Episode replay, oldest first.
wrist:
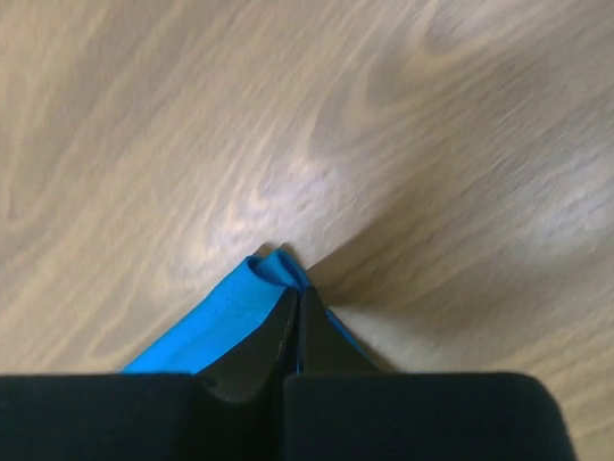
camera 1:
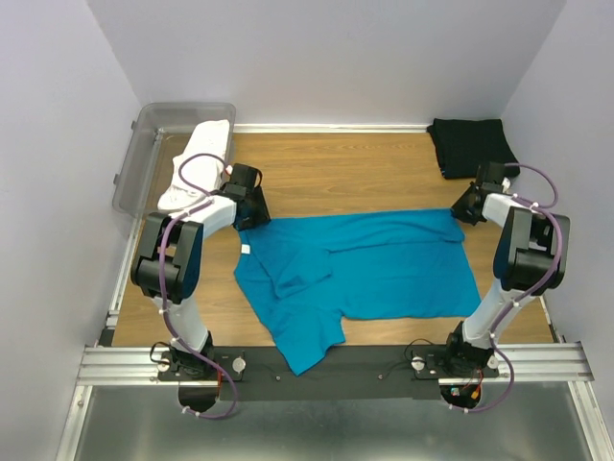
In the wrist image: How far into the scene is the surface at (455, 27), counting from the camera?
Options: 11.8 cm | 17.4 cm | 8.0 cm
11.8 cm
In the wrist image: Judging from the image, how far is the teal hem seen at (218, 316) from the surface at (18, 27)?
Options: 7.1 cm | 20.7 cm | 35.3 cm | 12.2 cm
12.2 cm
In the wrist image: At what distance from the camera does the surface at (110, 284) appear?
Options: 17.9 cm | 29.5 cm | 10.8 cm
17.9 cm
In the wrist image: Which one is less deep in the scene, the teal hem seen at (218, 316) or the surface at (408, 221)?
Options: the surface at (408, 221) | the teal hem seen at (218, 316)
the surface at (408, 221)
